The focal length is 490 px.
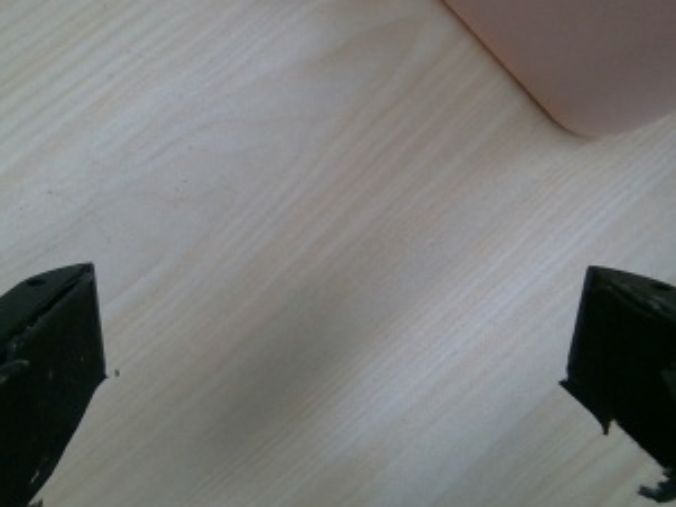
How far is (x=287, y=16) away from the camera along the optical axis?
0.180m

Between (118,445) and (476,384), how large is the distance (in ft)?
0.407

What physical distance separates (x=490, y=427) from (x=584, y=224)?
0.080m

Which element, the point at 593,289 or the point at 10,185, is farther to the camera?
the point at 10,185

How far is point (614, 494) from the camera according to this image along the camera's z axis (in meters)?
0.176

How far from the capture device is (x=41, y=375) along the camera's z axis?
6.9 cm

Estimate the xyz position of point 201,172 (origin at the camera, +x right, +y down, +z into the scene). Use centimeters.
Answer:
(-4.9, -2.9, 17.0)

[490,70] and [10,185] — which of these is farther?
[490,70]

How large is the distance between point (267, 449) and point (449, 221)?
101 mm

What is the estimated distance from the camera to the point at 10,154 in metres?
0.162

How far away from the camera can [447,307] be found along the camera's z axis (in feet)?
0.577

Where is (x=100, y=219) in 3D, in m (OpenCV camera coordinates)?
(-0.083, -0.012, 0.164)

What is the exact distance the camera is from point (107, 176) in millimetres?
166

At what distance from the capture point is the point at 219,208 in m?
0.169

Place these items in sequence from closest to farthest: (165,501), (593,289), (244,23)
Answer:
(593,289) < (165,501) < (244,23)

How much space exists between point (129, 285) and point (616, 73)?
0.541 feet

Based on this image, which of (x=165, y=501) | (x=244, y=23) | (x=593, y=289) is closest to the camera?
(x=593, y=289)

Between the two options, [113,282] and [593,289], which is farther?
[113,282]

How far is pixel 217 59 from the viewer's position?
6.90 inches

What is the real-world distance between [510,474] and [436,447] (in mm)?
27

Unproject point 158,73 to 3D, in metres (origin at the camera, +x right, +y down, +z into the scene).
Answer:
(-0.065, -0.065, 0.172)

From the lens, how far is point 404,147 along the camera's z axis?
18.0cm

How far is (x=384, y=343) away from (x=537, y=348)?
0.054 metres
